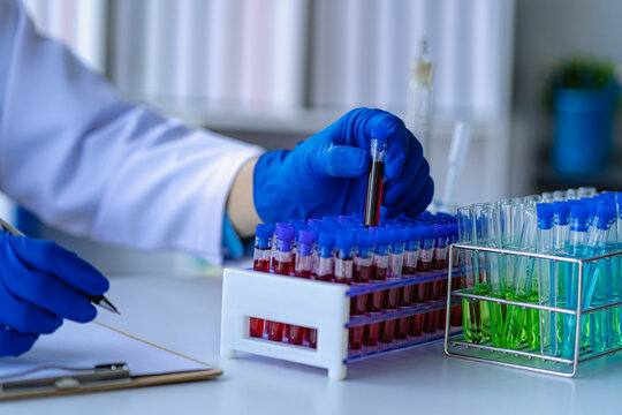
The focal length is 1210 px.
Please tell me the depth of the glass test tube located at (573, 273) as seen from the camera. 81.3 cm
I need to know: is the surface at (295, 345) nearer the camera than the surface at (221, 231) is? yes
How far is the surface at (538, 221) from where the picture was taken? 83.6 cm
The surface at (396, 325) — depth? 84.6 cm
Determine the distance from the glass test tube located at (573, 273) to the surface at (221, 231). 46.1 cm
